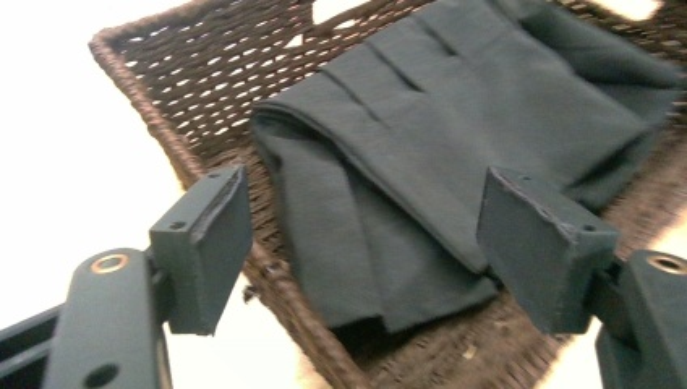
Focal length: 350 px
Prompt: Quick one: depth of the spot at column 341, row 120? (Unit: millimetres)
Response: around 255 millimeters

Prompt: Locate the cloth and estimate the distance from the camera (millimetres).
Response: column 454, row 114, 269 millimeters

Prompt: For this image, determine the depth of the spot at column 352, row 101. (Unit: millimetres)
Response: around 273 millimeters

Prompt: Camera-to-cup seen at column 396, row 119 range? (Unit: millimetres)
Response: cup not visible

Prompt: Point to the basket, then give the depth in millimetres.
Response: column 185, row 89, 257 millimeters

